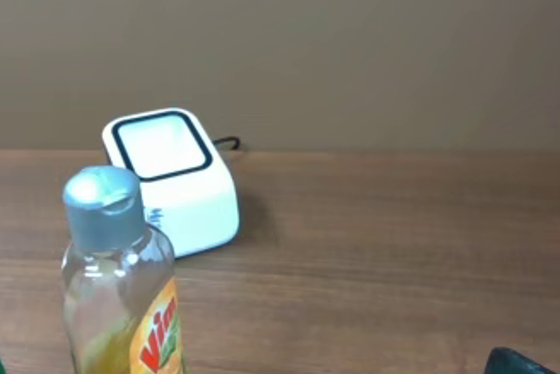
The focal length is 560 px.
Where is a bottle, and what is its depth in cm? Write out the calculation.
Position in the image: (122, 311)
Edges: (68, 331), (178, 316)
Apparent size = √((178 - 68)² + (331 - 316)²) = 111 px
True size ≈ 4.7 cm
Distance from the camera = focal length × true size / apparent size = 560 × 4.7 / 111 = 23.7 cm
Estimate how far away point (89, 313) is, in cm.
22.9
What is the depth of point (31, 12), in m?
0.612
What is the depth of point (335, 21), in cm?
55.6
